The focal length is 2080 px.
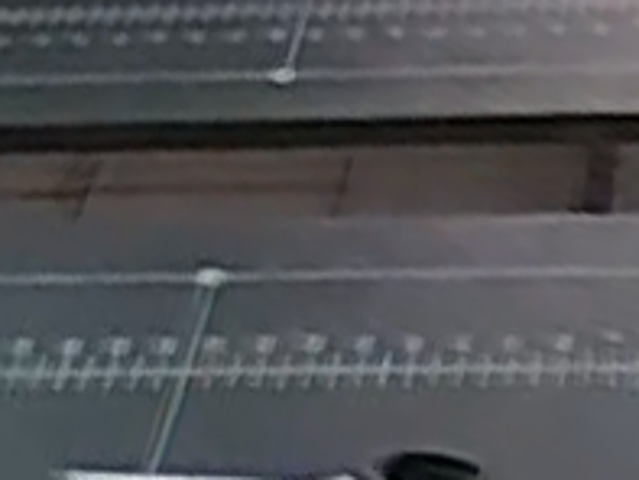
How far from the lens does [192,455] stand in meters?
0.80

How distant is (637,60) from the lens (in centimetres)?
99.7

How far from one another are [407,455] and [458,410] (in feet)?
0.09

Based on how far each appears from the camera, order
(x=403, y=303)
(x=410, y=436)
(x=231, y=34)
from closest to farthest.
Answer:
(x=410, y=436)
(x=403, y=303)
(x=231, y=34)

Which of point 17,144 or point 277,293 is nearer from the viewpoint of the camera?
point 277,293

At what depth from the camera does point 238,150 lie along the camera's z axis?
3.273 feet

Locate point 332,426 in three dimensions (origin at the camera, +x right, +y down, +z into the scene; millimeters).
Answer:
(5, 71, 802)

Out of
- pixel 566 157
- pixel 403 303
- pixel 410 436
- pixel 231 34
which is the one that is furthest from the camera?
pixel 231 34

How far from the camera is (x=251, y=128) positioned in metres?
1.01

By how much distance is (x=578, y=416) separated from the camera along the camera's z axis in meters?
0.79

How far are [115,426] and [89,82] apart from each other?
0.916 feet

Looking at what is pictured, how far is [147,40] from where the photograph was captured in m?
1.09

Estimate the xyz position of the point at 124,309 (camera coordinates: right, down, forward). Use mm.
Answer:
(-82, 29, 900)

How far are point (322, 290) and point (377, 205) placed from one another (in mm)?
76

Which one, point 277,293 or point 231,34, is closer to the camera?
point 277,293

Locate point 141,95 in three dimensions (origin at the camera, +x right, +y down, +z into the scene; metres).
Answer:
(-0.087, -0.071, 1.047)

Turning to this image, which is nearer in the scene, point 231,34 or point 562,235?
point 562,235

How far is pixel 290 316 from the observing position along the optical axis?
0.87 metres

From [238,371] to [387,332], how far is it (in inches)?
2.44

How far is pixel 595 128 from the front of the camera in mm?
973

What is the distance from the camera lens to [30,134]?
3.454 feet

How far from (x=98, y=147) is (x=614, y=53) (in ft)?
0.84

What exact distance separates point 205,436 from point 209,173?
19.8 cm
